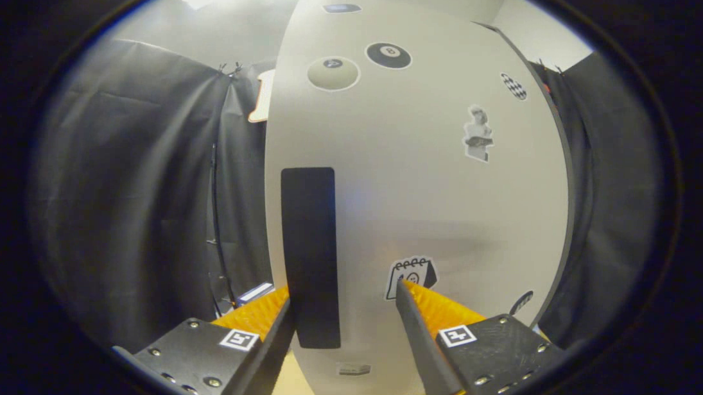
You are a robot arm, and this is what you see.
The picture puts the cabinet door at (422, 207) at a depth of 5.9 inches.
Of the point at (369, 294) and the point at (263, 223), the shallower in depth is the point at (369, 294).
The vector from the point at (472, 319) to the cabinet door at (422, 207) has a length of 3.8 inches.
